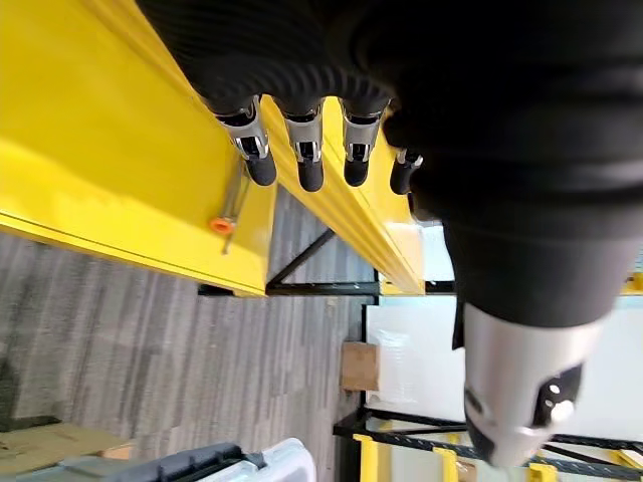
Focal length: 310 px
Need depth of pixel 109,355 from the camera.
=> About 604 mm from the camera.
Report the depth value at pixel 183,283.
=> It's roughly 779 mm from the lens.
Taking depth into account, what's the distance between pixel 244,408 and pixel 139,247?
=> It's about 648 mm.
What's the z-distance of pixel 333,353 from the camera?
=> Depth: 1522 mm.
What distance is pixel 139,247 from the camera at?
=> About 478 mm.
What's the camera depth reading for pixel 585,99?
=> Its depth is about 43 mm.
